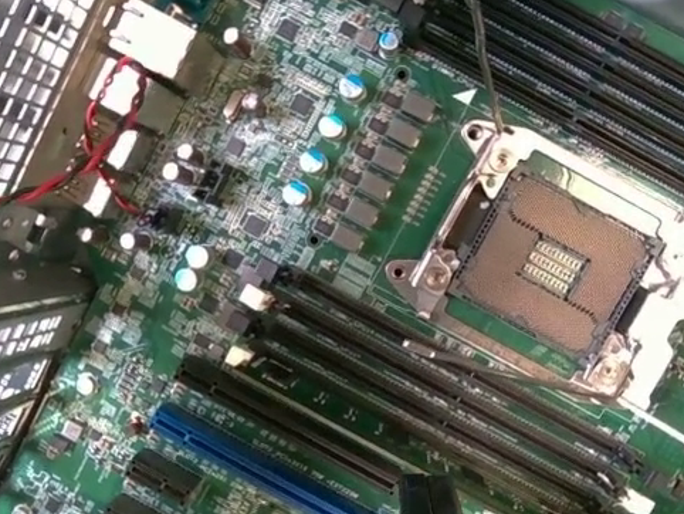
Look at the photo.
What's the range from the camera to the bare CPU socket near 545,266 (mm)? 196 mm
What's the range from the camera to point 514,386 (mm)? 197 mm
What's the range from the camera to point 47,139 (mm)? 180 mm
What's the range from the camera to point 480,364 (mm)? 200 mm
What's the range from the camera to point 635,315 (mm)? 191 mm
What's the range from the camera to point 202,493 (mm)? 213 mm
